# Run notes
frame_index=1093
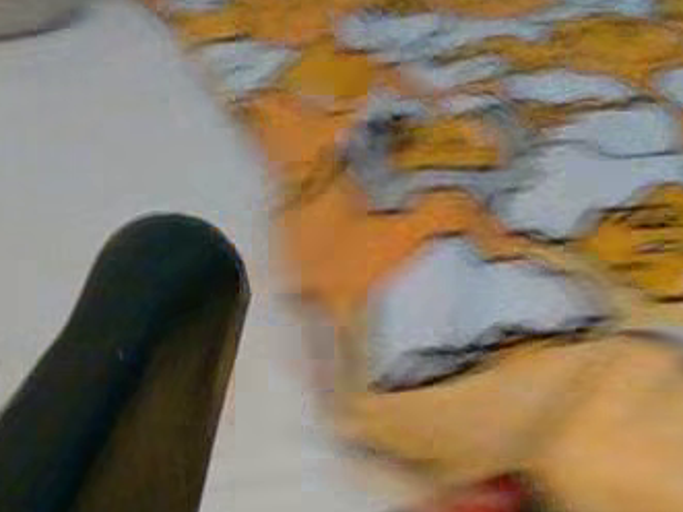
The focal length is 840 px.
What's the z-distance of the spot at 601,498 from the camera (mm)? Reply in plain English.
The spot at 601,498 is at a depth of 329 millimeters.

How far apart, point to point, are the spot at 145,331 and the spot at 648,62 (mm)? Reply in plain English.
Measured in 3D, the distance from the spot at 145,331 to the spot at 648,62 is 802 millimeters.

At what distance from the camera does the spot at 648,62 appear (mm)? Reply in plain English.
The spot at 648,62 has a depth from the camera of 790 millimeters.

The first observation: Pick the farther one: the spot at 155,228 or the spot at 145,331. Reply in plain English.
Of the spot at 155,228 and the spot at 145,331, the more remote from the camera is the spot at 155,228.

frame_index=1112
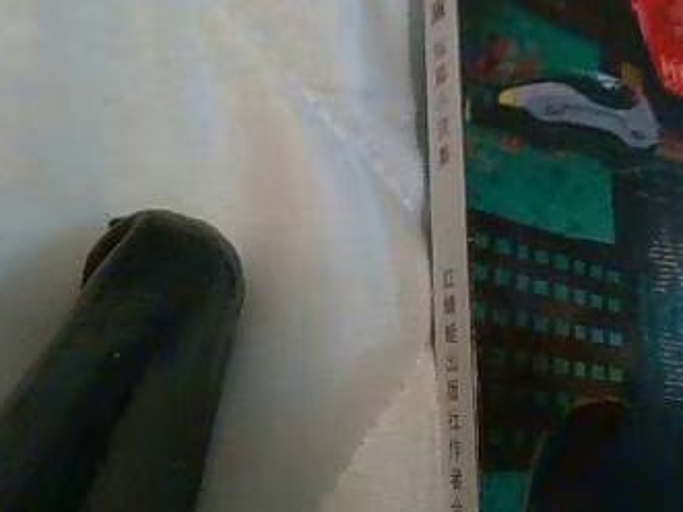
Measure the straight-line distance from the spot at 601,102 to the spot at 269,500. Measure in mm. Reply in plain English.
distance from the spot at 601,102 to the spot at 269,500 is roughly 77 millimeters

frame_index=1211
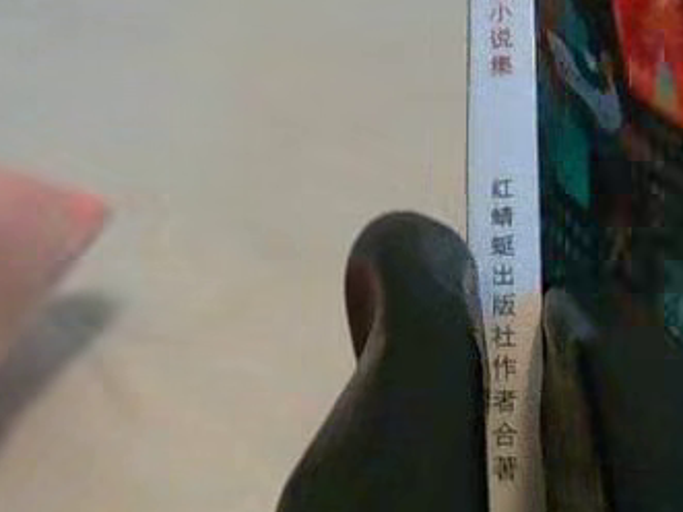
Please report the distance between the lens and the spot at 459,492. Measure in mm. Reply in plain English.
In this image, the depth of the spot at 459,492 is roughly 62 millimeters.

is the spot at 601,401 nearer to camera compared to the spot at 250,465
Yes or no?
Yes

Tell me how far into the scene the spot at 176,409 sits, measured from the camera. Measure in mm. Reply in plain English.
In camera coordinates, the spot at 176,409 has a depth of 363 millimeters.

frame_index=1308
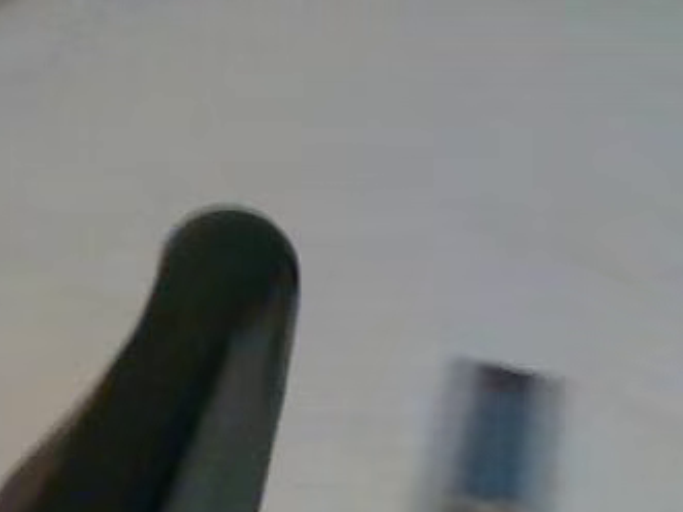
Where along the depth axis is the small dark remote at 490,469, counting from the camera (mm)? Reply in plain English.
The distance from the camera to the small dark remote at 490,469 is 357 millimeters.

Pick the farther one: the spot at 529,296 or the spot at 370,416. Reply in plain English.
Between the spot at 529,296 and the spot at 370,416, the one lying at greater depth is the spot at 529,296.

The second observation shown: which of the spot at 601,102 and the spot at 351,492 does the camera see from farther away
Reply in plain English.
When the spot at 601,102 and the spot at 351,492 are compared by camera distance, the farther is the spot at 601,102.

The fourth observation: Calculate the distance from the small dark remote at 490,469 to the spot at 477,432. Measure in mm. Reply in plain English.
The straight-line distance between the small dark remote at 490,469 and the spot at 477,432 is 21 millimeters.

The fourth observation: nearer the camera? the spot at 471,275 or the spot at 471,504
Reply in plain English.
The nearer to the camera, of the spot at 471,275 and the spot at 471,504, is the spot at 471,504.

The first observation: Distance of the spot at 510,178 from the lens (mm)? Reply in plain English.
The spot at 510,178 lies at roughly 589 millimeters from the camera.

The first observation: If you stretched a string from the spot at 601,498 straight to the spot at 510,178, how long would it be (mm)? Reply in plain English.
Going straight from the spot at 601,498 to the spot at 510,178 covers 301 millimeters.

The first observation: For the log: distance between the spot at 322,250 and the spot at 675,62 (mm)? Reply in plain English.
Measured point to point, the spot at 322,250 and the spot at 675,62 are 471 millimeters apart.

